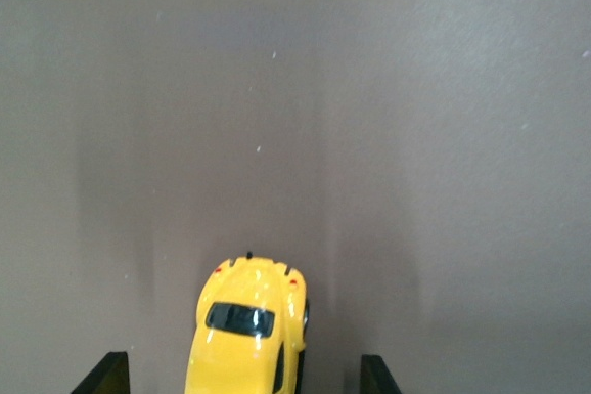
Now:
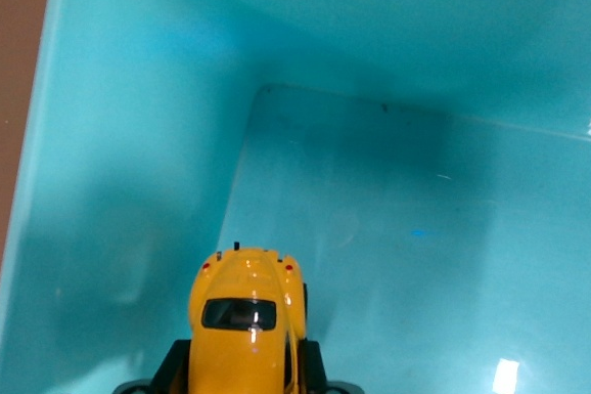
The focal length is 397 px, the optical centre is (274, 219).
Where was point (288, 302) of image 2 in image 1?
moved
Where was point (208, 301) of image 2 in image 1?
moved
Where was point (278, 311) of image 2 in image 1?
moved
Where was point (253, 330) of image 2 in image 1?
moved
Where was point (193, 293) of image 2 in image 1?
moved
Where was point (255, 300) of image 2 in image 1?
moved
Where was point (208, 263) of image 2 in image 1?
moved
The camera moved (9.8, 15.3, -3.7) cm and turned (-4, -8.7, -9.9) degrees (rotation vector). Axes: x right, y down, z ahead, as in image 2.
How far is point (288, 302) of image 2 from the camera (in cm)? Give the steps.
Same point in image 1: it moved, so can't triangulate
Depth by eye ≈ 14.0 cm
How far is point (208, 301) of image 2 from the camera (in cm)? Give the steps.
Same point in image 1: it moved, so can't triangulate
Depth by eye ≈ 13.6 cm
